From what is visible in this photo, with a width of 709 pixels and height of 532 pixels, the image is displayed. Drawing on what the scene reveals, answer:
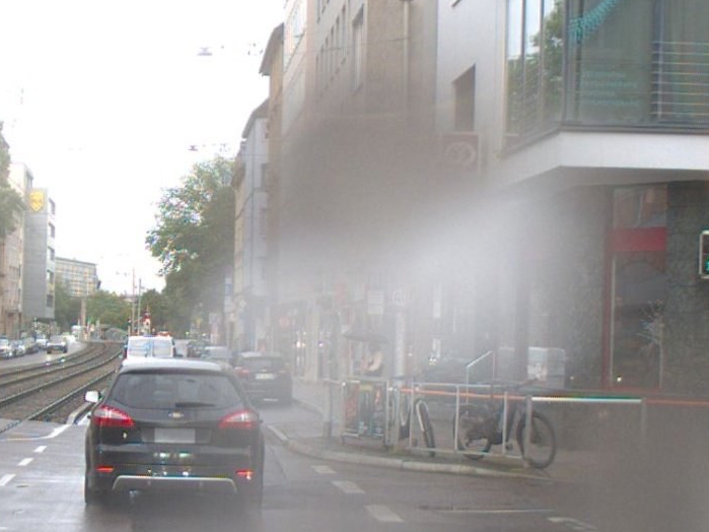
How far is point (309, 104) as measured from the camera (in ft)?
236

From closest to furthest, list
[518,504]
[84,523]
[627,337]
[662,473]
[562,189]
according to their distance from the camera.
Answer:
[84,523] < [518,504] < [662,473] < [562,189] < [627,337]

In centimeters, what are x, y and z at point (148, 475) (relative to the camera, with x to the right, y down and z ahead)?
(-191, 186, 1509)

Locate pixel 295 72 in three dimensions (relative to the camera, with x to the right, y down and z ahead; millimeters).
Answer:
(-2819, -8675, 77729)

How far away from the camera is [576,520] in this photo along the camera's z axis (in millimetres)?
16333

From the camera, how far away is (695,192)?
23.8 metres

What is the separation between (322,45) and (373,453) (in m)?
46.3

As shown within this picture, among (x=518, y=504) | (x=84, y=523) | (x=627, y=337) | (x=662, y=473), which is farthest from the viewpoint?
(x=627, y=337)

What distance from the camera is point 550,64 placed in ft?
78.8

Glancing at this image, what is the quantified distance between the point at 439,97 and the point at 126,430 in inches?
894

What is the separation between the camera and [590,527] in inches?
616

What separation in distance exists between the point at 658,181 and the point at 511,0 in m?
4.17

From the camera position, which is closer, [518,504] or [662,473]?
[518,504]

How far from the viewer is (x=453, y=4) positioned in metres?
35.9

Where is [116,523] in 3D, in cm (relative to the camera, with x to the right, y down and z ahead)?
(-222, 229, 1507)

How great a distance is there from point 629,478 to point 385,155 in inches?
795

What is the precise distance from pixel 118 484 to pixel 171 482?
502 mm

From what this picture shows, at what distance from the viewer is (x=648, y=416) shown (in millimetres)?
23993

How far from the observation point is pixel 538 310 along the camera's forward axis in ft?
94.8

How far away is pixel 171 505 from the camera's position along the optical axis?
15129 mm

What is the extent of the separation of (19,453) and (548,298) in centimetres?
1006

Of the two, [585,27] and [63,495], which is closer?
[63,495]

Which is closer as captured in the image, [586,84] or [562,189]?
[586,84]
